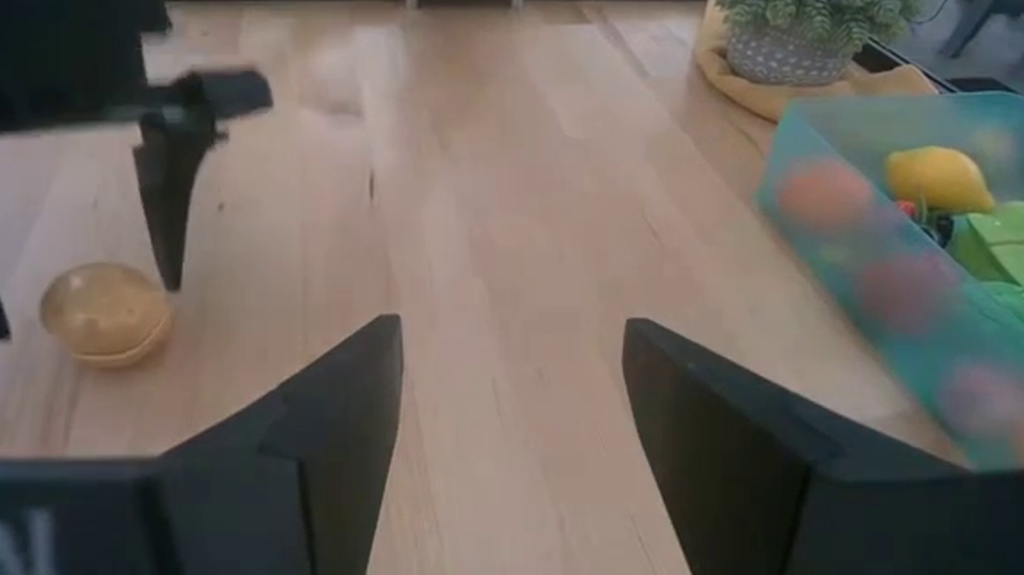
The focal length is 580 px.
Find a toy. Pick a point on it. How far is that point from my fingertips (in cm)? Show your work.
Where the fingertips would meet: pixel (520, 349), depth ≈ 10.9 cm
Toy: pixel (934, 174), depth ≈ 36.4 cm
Ahead = object depth − fingertip depth = 36.4 − 10.9 = 25.5 cm
Right of the fingertips ≈ 29.0 cm
Down from the fingertips ≈ -6.8 cm
Distance = √(ahead² + right² + down²) = √(25.5² + 29.0² + (-6.8)²) = 39.2 cm
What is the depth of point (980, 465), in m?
0.256
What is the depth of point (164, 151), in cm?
25.6
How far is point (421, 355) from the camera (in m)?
0.278
